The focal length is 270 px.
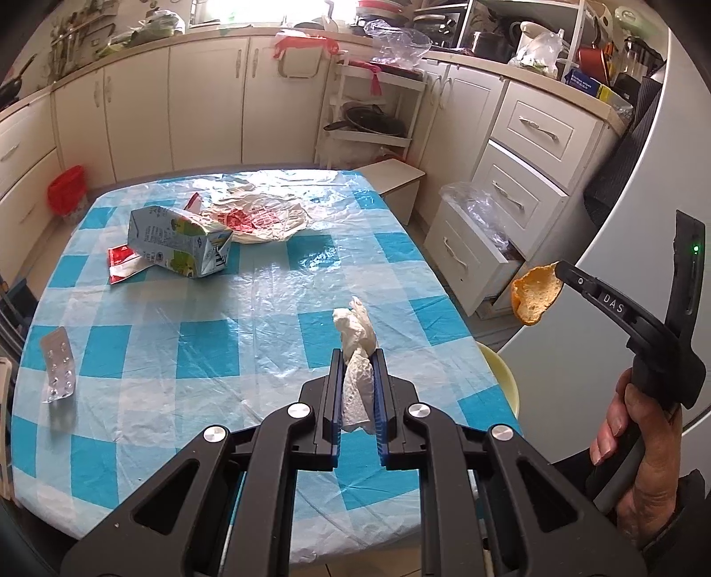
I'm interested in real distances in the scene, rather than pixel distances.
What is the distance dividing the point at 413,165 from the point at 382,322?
41.76 inches

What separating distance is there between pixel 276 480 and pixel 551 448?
25.50 inches

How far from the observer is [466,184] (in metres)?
0.726

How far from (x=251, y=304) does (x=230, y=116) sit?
117.6cm

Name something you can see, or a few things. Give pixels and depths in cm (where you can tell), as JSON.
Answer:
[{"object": "yellow bowl", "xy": [502, 369], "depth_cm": 44.5}, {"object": "silver blister pack", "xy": [57, 369]}, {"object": "cabinet drawer", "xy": [471, 253], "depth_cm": 72.0}, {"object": "worktop", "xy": [215, 33]}, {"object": "low white stool", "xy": [396, 182], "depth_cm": 88.3}, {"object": "crumpled plastic bag", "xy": [257, 217], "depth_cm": 32.0}]

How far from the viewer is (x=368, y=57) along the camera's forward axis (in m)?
0.860

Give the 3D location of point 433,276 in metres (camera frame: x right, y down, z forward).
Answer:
(0.091, -0.014, 0.306)

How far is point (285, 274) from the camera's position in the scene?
27.2 centimetres

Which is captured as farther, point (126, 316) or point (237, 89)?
point (237, 89)

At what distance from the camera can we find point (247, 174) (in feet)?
1.320

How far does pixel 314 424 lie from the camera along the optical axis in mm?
74

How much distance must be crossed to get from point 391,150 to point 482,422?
3.845 ft

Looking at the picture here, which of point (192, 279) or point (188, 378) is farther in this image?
point (192, 279)

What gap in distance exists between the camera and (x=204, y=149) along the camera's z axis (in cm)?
104.8

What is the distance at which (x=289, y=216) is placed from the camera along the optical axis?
1.047 feet

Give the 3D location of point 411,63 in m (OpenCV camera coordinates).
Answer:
(0.226, -0.885, 0.785)

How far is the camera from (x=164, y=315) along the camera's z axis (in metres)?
0.208

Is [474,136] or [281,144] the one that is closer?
[474,136]
